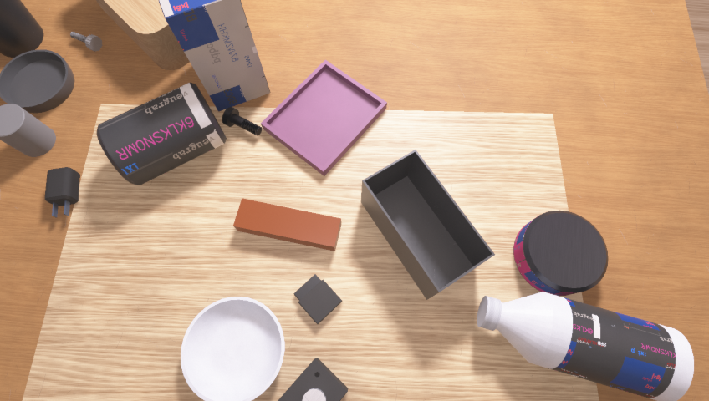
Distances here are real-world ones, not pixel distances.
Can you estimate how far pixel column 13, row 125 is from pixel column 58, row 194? 0.087 m
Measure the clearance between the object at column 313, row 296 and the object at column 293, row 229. 0.029 m
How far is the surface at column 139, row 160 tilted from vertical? 34 degrees
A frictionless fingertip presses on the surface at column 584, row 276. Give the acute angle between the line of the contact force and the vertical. 0 degrees
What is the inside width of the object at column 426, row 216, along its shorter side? 0.060 m
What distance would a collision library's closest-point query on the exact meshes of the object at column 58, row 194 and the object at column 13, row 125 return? 0.040 m
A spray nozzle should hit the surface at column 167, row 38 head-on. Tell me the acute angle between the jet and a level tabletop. 0 degrees
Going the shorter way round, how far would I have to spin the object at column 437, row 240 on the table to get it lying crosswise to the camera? 58 degrees
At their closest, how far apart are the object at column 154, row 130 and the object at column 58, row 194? 0.053 m
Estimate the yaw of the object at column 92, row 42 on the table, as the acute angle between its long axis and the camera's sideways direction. 24 degrees
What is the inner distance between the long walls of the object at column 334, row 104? 0.088 m
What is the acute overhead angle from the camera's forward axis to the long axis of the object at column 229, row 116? 62 degrees
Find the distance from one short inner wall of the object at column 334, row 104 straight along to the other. 0.107 m
